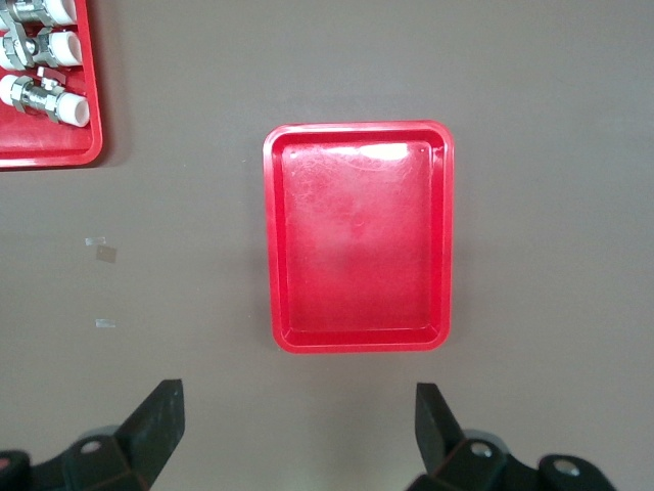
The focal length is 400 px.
Going by the hand-eye camera, the hand must shift toward the red tray @ (360, 193) up.
With respect to the fingers, the red tray @ (360, 193) is located on the right.
For the fingertips to be even with the red tray @ (360, 193), the arm must advance 43.1cm.
